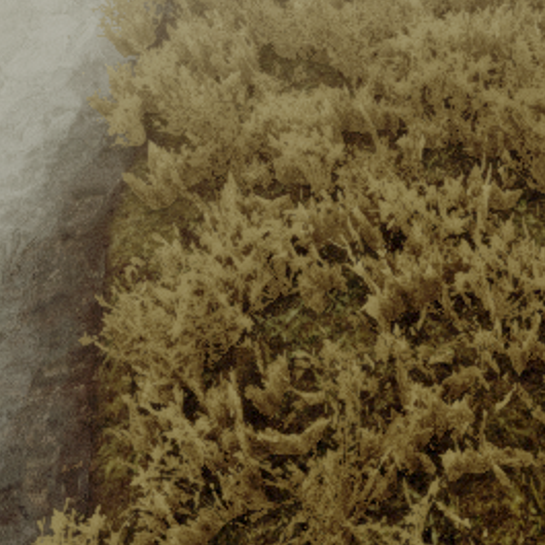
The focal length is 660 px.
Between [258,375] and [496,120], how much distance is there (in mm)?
1944

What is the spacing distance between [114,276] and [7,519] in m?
1.29

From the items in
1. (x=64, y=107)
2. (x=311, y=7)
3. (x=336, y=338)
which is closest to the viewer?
(x=336, y=338)

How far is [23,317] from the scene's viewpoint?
4.20 meters

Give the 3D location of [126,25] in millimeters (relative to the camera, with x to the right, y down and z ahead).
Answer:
(-1251, -2123, 5443)

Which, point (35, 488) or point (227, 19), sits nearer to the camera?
point (35, 488)

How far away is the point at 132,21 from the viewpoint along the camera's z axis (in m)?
5.44

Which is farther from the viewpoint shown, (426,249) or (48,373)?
(48,373)

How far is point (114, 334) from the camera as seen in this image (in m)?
3.50

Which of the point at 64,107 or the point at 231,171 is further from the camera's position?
the point at 64,107

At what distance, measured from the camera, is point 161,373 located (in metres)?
3.42

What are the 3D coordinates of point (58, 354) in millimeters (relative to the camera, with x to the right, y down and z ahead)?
(-1152, 395, 3944)

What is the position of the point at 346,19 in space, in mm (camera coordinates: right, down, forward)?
(516, -1766, 4310)

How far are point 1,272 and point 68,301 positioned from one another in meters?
0.68

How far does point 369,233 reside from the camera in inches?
141

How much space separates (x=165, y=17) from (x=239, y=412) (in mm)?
4215

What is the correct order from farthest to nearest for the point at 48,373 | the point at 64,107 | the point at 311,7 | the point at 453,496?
the point at 64,107
the point at 311,7
the point at 48,373
the point at 453,496

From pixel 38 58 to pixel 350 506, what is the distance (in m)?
5.16

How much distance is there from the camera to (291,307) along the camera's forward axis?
367 centimetres

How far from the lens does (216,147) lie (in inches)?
158

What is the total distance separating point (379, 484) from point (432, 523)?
12.2 inches

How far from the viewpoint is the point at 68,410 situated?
3.71 meters

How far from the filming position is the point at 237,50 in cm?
467
